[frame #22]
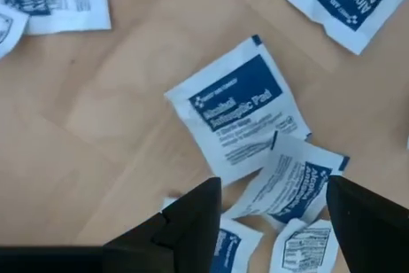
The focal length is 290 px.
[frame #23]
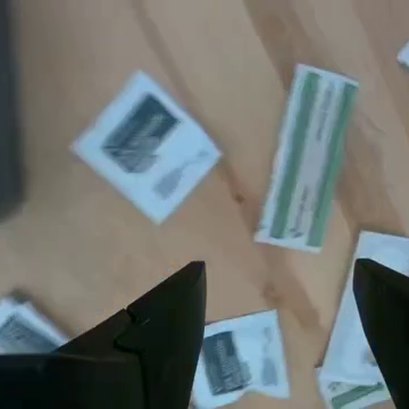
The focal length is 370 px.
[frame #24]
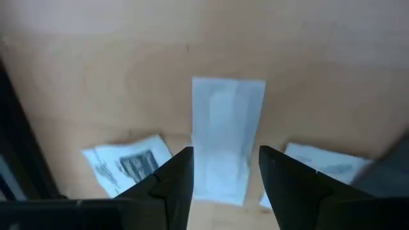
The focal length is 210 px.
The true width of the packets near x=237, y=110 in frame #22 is 48 millimeters.
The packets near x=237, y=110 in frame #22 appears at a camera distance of 125 millimeters.
